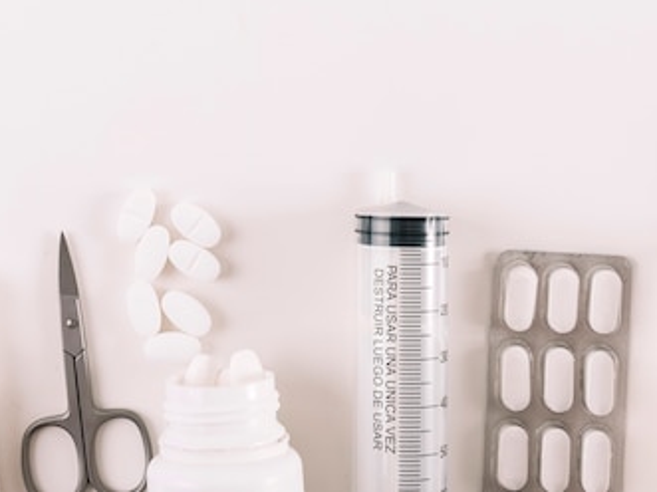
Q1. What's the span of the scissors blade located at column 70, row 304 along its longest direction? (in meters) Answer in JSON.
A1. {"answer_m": 0.037}

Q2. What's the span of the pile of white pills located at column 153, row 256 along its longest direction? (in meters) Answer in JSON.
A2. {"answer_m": 0.052}

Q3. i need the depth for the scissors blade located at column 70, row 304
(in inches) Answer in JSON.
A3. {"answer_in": 22.1}

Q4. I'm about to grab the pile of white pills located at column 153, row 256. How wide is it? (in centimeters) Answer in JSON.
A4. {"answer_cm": 2.6}

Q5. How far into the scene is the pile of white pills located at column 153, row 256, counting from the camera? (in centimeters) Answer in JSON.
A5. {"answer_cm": 55.8}

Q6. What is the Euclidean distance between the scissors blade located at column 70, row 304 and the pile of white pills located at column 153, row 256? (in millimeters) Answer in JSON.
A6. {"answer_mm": 30}

